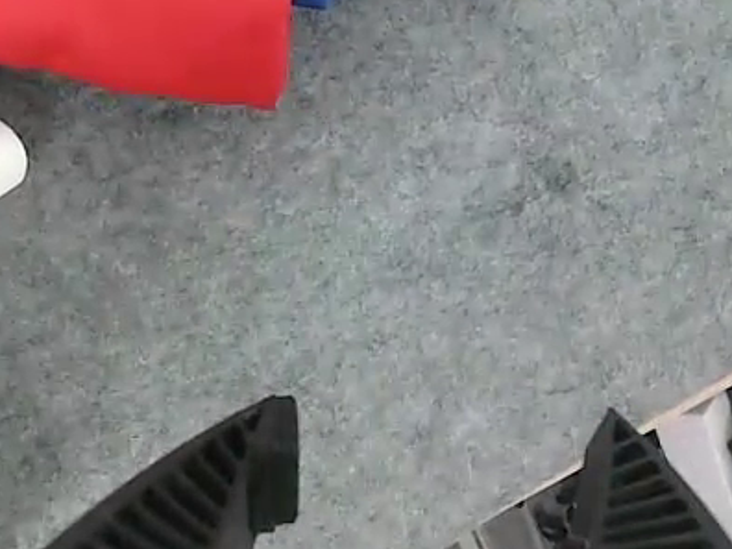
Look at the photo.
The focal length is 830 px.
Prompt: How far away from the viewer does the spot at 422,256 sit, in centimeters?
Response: 28.7cm.

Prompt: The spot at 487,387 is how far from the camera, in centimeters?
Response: 30.0cm.

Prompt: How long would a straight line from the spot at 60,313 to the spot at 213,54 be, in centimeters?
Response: 10.2cm.

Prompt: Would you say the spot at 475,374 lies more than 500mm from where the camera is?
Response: No.

